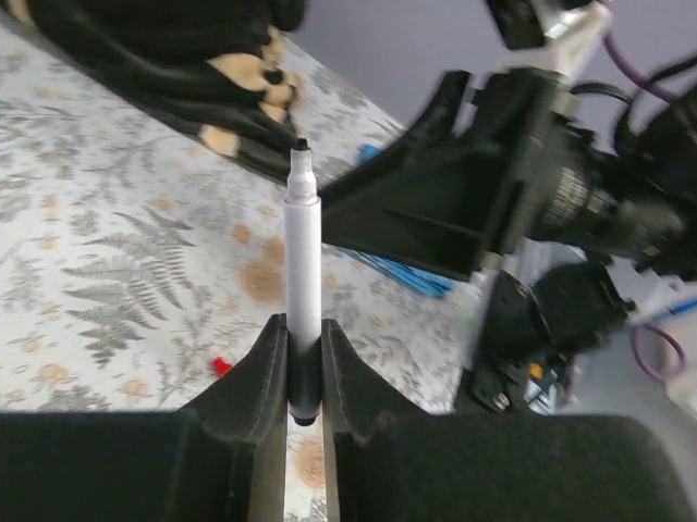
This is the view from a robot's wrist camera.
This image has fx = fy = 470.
[request] What's the spatial distance between point (676, 286) and point (240, 113), in inches?
[reply] 18.1 in
[request] Can you tell me whether point (554, 408) or point (676, 286) is closer to the camera?
[reply] point (676, 286)
[request] Is point (240, 113) nearer the camera than point (142, 352), or is it the reverse?
[reply] point (142, 352)
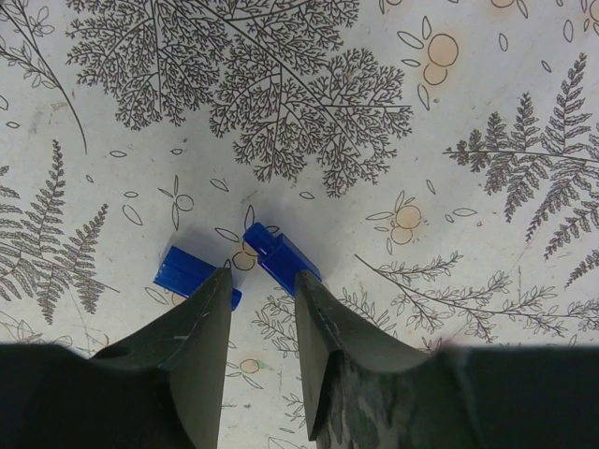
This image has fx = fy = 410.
[request] What's the spatial distance between point (213, 140) and point (24, 94), in inches?
[reply] 2.6 in
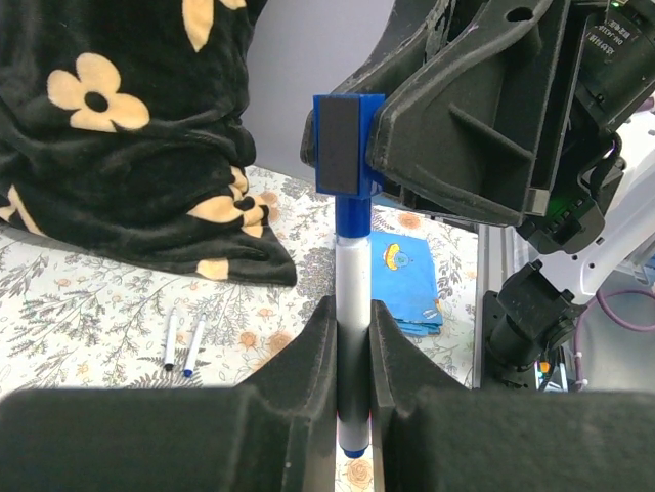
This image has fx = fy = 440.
[request] What's the spatial distance between point (407, 198) and point (465, 80), in inches?
[reply] 1.7 in
